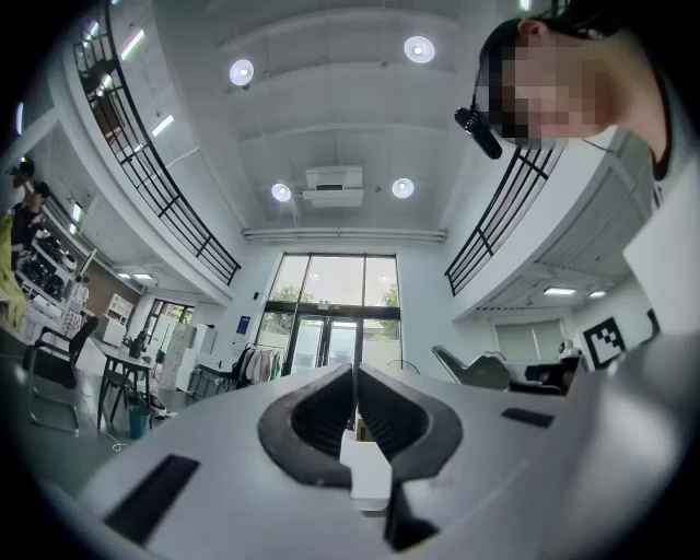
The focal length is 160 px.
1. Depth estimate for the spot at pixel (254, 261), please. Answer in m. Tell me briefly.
Somewhere near 4.63 m.
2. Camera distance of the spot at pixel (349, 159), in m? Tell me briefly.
It's 3.83 m away.
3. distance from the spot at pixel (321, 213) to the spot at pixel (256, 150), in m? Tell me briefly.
I'd say 2.76 m.
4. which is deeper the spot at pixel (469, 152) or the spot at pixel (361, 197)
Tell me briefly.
I think the spot at pixel (361, 197).
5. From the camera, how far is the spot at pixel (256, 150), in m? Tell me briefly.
Around 3.54 m.
